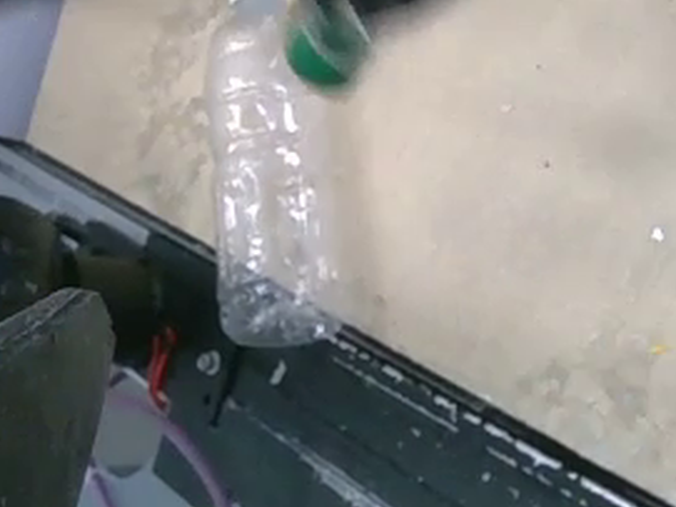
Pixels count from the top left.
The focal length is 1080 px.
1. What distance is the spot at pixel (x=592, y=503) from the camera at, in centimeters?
43.6 centimeters
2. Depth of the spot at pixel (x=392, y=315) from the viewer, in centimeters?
54.2 centimeters
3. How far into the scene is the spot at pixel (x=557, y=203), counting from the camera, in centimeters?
47.1 centimeters
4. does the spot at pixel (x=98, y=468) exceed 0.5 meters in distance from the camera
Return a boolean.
true
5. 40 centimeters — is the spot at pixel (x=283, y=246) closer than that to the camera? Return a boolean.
false
